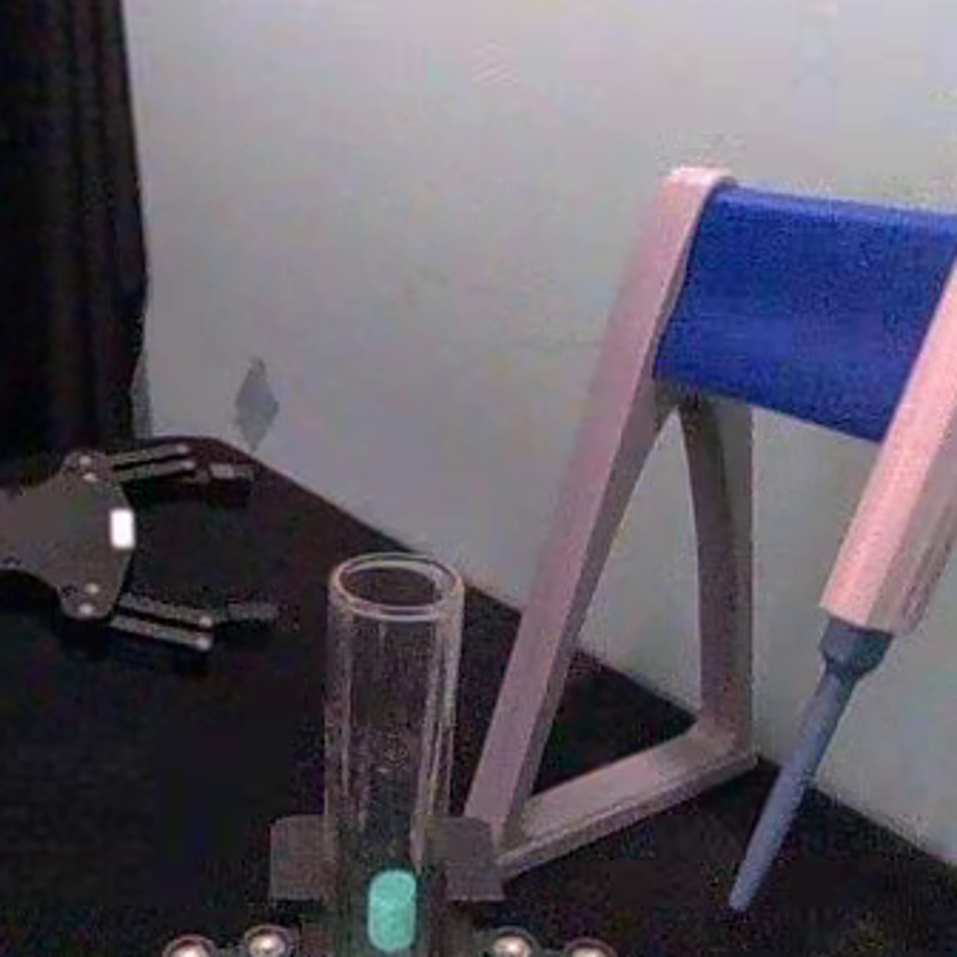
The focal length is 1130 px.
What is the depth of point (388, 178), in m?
0.710
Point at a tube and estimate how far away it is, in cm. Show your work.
Pixel: (403, 881)
Edges: (325, 813), (441, 816)
Size in pixels = sqrt((441 - 325)**2 + (816 - 813)**2) = 116 px
Physical size ~ 1.5 cm
Distance from the camera = focal length * physical size / size in pixels = 1130 * 1.5 / 116 = 14.6 cm
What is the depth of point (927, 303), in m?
0.322
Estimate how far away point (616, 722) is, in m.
0.561
